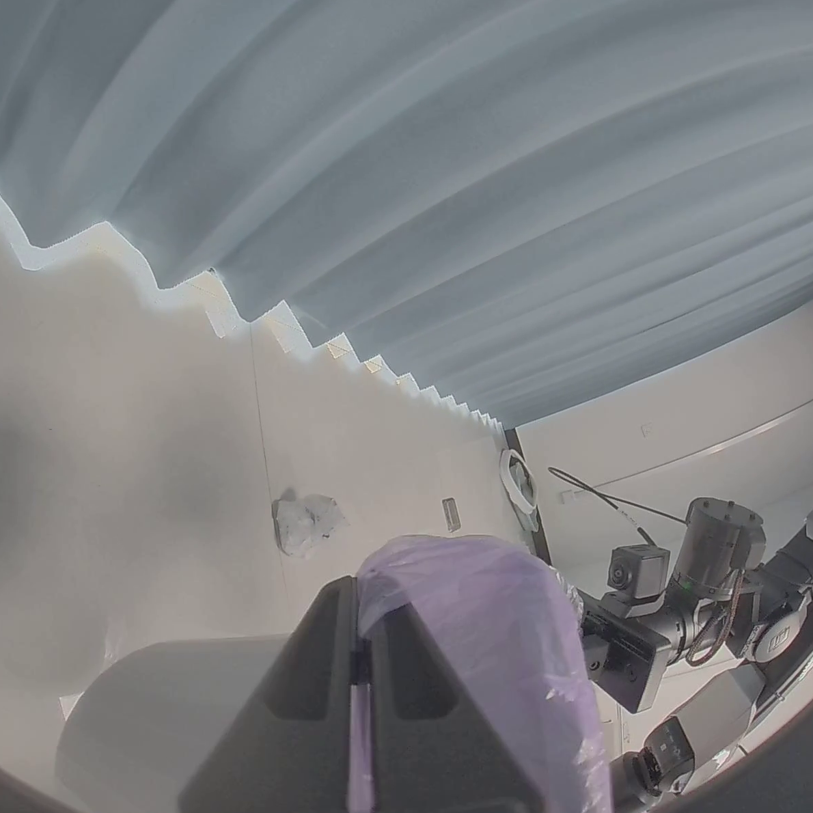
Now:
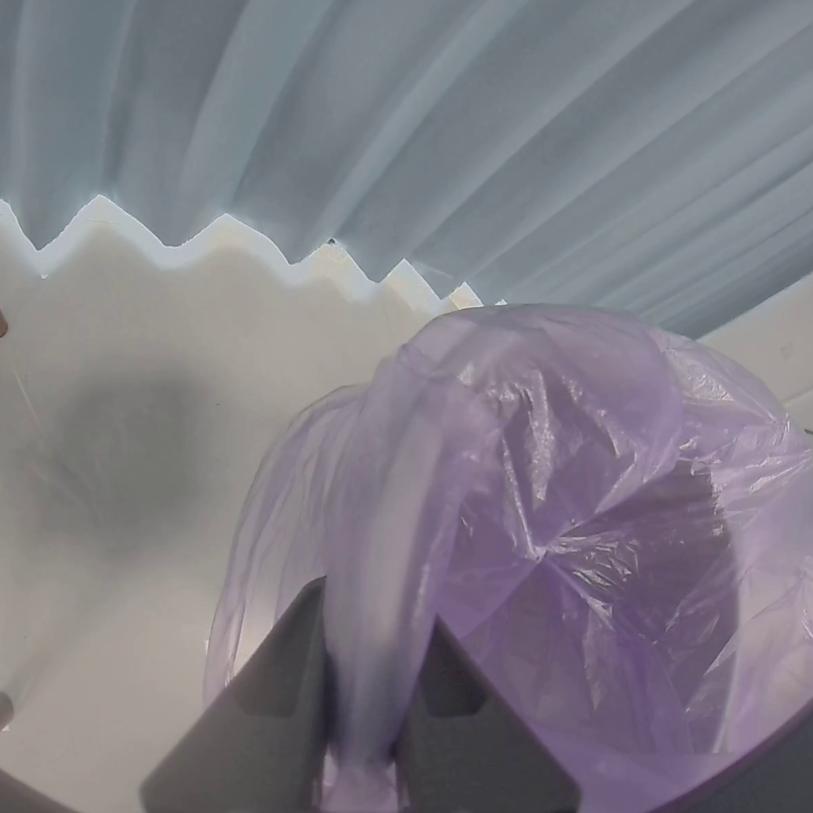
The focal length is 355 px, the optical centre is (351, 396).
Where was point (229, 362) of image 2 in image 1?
[73, 385]
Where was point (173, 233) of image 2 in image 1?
[41, 234]
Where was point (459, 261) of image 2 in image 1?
[338, 313]
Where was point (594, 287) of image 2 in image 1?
[468, 355]
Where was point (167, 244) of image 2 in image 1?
[34, 244]
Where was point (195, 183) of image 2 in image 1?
[74, 187]
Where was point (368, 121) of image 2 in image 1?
[261, 163]
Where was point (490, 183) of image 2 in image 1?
[379, 244]
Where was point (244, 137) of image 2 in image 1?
[136, 149]
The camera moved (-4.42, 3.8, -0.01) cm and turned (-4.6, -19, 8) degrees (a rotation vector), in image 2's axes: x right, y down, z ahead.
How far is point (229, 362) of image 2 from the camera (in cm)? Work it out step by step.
Match in image 1: (73, 385)
Lens distortion: too large to triangulate
Estimated depth ≈ 48.0 cm
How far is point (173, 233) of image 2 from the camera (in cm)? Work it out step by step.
Match in image 1: (41, 234)
Lens distortion: too large to triangulate
Estimated depth ≈ 45.0 cm
